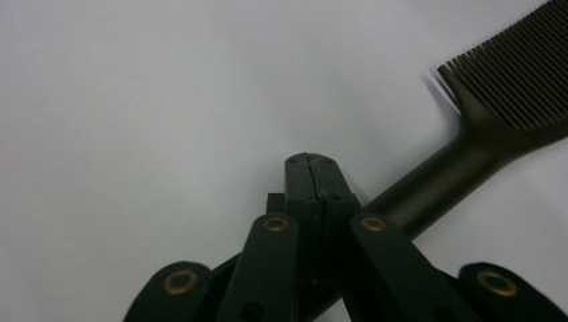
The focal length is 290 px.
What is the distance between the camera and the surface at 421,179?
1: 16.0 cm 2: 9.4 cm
2
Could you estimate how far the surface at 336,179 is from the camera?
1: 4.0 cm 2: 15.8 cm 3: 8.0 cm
3
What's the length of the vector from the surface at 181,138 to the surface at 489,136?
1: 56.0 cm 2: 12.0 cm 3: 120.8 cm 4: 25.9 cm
2
